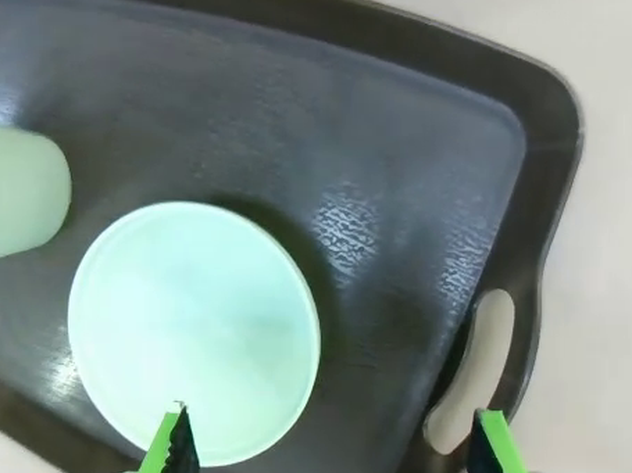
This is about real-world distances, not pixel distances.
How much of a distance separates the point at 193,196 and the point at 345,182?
77 millimetres

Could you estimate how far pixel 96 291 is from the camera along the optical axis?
207 mm

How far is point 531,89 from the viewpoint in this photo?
0.673 feet

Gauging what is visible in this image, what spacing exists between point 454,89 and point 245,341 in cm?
15.0

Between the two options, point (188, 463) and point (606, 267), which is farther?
point (606, 267)

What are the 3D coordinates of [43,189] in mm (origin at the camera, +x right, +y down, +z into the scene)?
(-140, -27, 234)

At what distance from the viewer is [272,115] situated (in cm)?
24.1

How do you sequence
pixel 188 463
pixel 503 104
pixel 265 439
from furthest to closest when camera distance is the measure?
pixel 503 104 → pixel 265 439 → pixel 188 463

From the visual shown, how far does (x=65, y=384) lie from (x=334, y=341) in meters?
0.17

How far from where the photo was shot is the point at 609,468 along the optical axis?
0.23 metres

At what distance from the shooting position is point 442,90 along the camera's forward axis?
228 mm

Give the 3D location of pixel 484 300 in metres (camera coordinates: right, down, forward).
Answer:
(0.079, 0.029, 0.225)

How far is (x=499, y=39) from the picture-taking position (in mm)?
223

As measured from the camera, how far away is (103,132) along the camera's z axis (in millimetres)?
257

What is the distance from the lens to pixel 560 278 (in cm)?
22.6

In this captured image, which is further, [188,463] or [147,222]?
[147,222]

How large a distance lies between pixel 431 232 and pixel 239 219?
0.09 meters

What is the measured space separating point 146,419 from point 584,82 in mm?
262

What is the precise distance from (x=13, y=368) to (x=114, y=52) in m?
0.21

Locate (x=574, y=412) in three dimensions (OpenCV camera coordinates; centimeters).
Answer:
(13.6, 9.0, 22.8)

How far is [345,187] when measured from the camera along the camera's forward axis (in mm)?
237

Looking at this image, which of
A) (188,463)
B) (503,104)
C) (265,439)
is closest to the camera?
(188,463)
